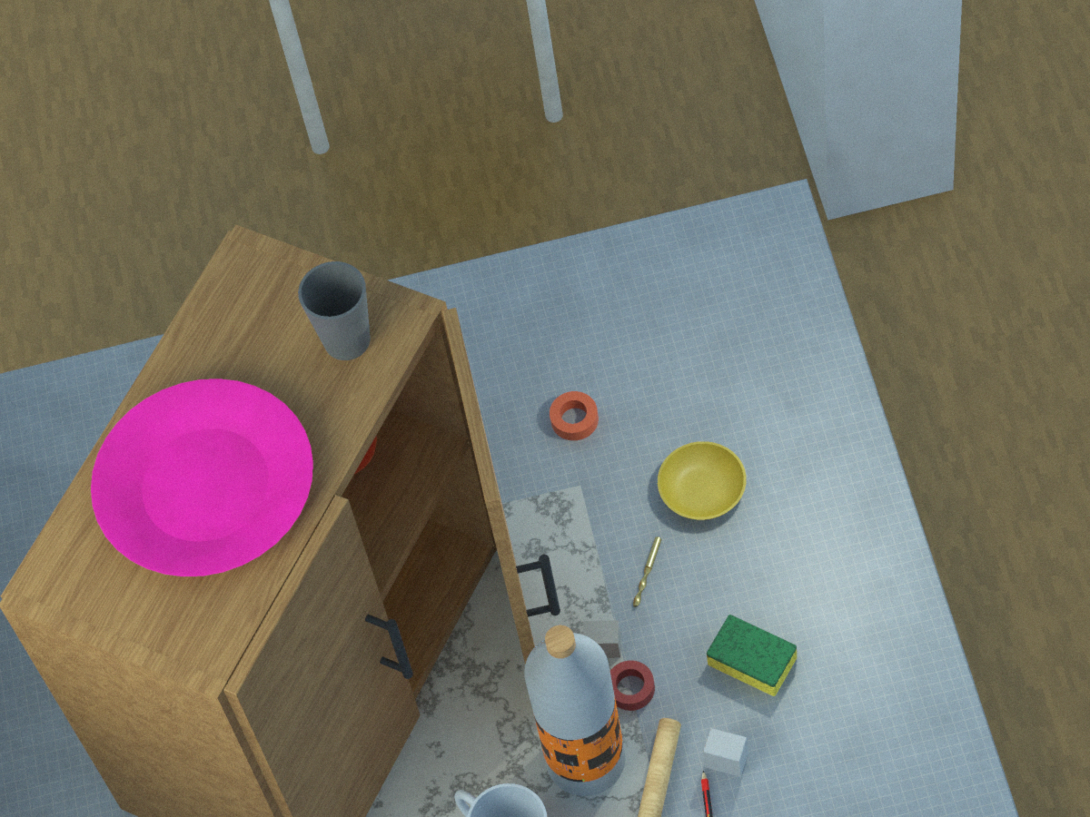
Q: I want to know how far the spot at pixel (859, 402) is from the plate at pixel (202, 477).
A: It's about 0.91 meters.
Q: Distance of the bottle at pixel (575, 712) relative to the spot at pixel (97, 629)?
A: 0.52 meters or so.
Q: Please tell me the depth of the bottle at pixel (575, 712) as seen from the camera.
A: 2.93 meters from the camera.
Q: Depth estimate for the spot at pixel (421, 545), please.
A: About 3.28 meters from the camera.
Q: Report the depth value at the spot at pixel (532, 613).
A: Maybe 3.01 meters.
